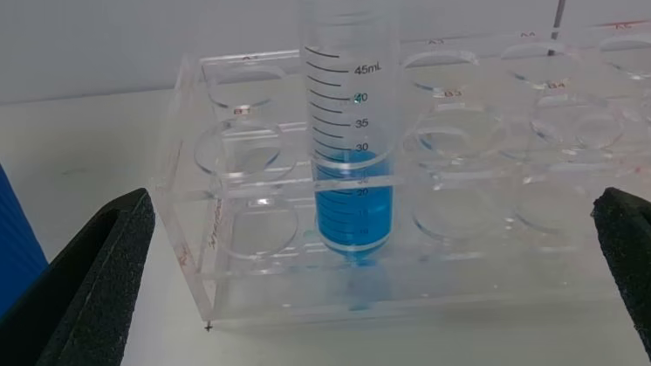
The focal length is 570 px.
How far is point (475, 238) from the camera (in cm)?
24.9
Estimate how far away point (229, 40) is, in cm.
35.1
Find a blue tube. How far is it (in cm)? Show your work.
Position in the image: (351, 131)
Endpoints: (308, 119), (397, 111)
Size in pixels = sqrt((397 - 308)^2 + (119 - 111)^2) = 89 px
Physical size ≈ 2.7 cm
Distance from the camera = focal length * physical size / size in pixels = 570 * 2.7 / 89 = 17.3 cm
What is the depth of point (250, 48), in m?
0.35
